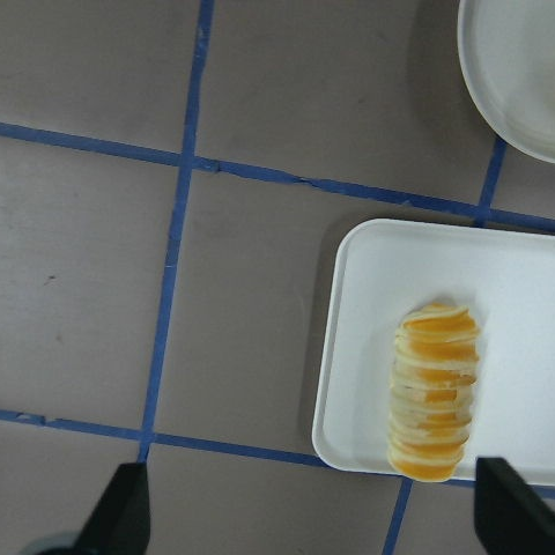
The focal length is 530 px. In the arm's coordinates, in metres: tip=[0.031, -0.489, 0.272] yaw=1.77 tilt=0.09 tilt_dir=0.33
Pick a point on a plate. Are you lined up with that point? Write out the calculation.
Plate: pixel (549, 300)
Where the gripper would land: (279, 285)
Error right in the picture ≈ 0.224 m
Error up in the picture ≈ -0.017 m
Picture right, in the arm's axes = (cos(yaw), sin(yaw)) = (cos(1.77), sin(1.77)) = (-0.198, 0.980)
Picture up, in the arm's axes = (-sin(yaw), cos(yaw)) = (-0.980, -0.198)
Move = error right * picture right + error up * picture up = 0.224 * (-0.198, 0.980) + (-0.017) * (-0.980, -0.198) = (-0.028, 0.223) m
New position = tip + move = (0.031, -0.489) + (-0.028, 0.223) = (0.003, -0.266) m
Distance to move = sqrt((-0.028)^2 + 0.223^2) = 0.225 m
Lined up (within 0.02 m)? 0.225 >= 0.02, so no
